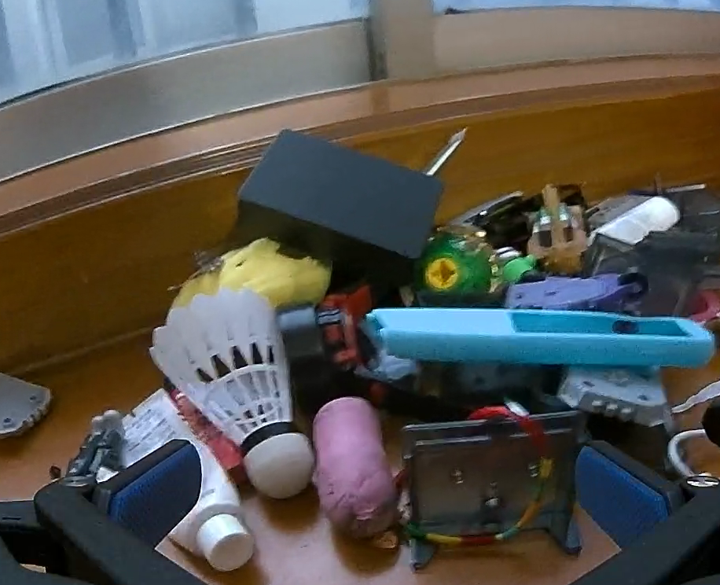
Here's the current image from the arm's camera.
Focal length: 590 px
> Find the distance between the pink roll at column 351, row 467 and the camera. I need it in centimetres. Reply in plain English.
From the lens, the pink roll at column 351, row 467 is about 20.7 centimetres away.
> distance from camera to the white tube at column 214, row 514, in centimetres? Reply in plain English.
The z-distance from the camera to the white tube at column 214, row 514 is 20.0 centimetres.
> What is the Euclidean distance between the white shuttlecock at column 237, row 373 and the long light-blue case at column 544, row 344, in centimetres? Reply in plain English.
distance from the white shuttlecock at column 237, row 373 to the long light-blue case at column 544, row 344 is roughly 12.6 centimetres
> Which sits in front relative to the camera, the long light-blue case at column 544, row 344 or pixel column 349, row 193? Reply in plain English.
Weighing the long light-blue case at column 544, row 344 against pixel column 349, row 193 for camera distance, the nearer is the long light-blue case at column 544, row 344.
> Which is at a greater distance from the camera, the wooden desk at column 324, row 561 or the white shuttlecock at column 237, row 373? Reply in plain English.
Of the wooden desk at column 324, row 561 and the white shuttlecock at column 237, row 373, the one farther from the camera is the white shuttlecock.
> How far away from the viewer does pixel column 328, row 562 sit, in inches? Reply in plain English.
The estimated depth of pixel column 328, row 562 from the camera is 7.9 inches.
